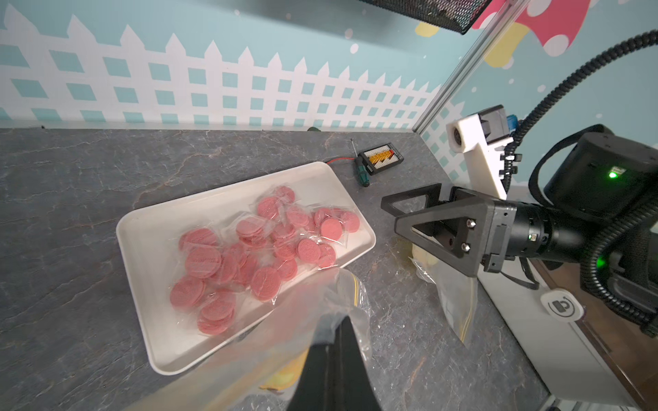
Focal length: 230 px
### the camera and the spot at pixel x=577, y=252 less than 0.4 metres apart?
yep

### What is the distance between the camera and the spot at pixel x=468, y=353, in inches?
17.4 inches

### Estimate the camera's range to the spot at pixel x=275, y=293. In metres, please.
0.354 metres

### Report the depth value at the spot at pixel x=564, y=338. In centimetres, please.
41.8 centimetres

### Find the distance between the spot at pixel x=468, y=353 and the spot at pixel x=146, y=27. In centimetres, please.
78.3 centimetres

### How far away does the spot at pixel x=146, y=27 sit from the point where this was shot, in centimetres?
37.1 centimetres

